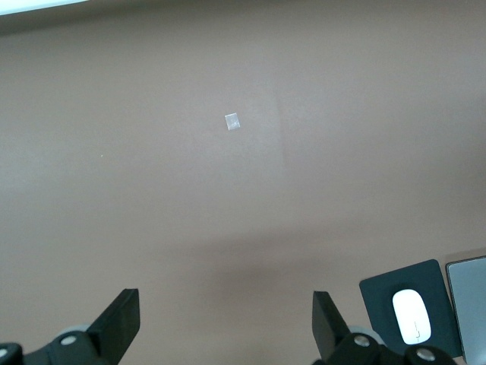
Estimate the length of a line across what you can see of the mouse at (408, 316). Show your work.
Actual size ≈ 5.8 cm
Endpoints: (397, 320), (426, 312)
Size in the image = √((426 - 397)² + (320 - 312)²) = 30 px
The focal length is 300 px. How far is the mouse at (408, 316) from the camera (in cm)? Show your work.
Distance from the camera = focal length × actual size / size in the image = 300 × 5.8 / 30 = 58.0 cm
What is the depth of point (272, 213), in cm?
59.4
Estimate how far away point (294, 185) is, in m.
0.588
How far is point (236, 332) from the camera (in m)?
0.611
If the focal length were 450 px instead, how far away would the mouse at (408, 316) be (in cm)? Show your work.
Distance from the camera = focal length × actual size / size in the image = 450 × 5.8 / 30 = 87.0 cm
